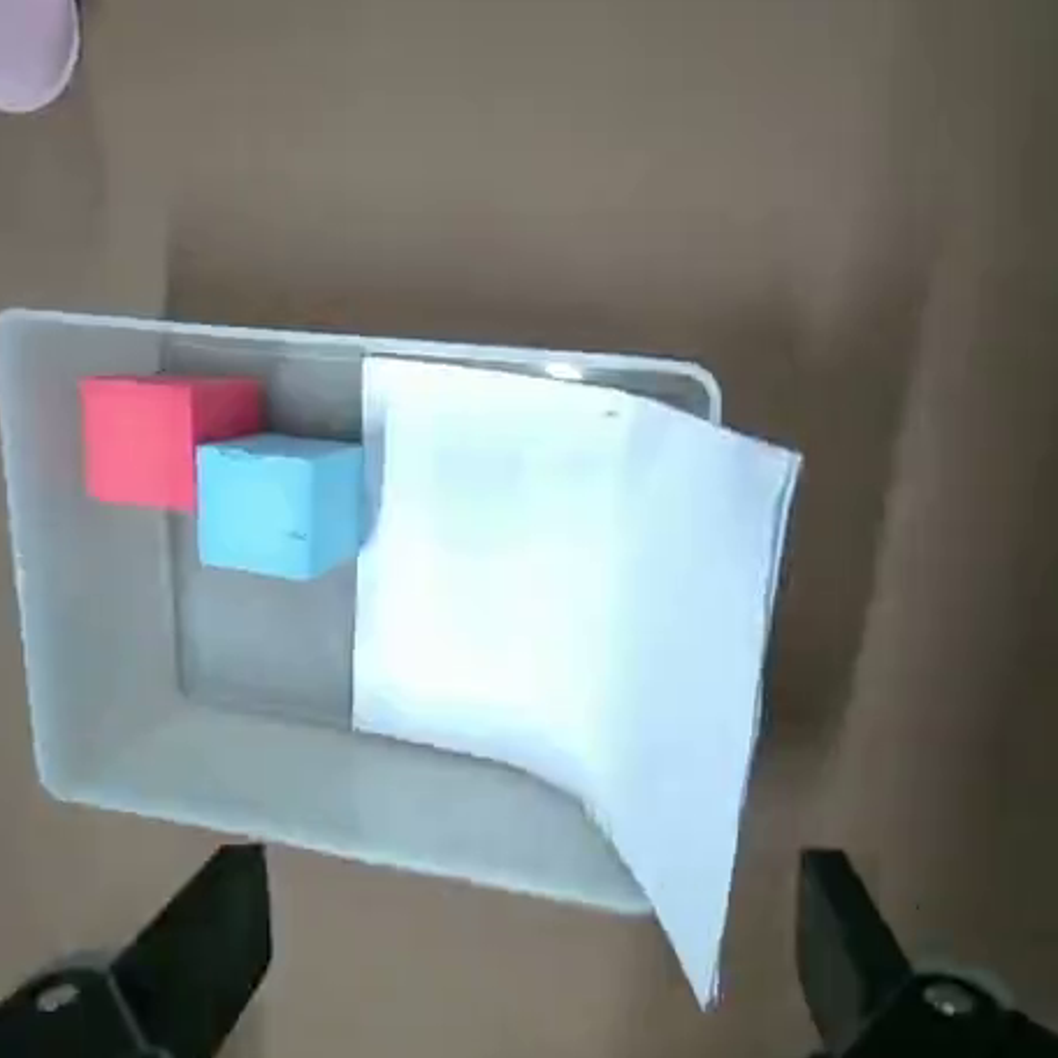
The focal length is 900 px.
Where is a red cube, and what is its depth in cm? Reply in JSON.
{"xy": [165, 439], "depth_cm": 43.2}
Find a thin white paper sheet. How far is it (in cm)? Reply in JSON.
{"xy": [513, 578], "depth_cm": 47.7}
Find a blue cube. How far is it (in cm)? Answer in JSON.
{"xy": [279, 504], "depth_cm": 42.8}
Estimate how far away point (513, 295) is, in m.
0.442
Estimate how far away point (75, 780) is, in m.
0.459
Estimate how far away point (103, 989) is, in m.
0.099
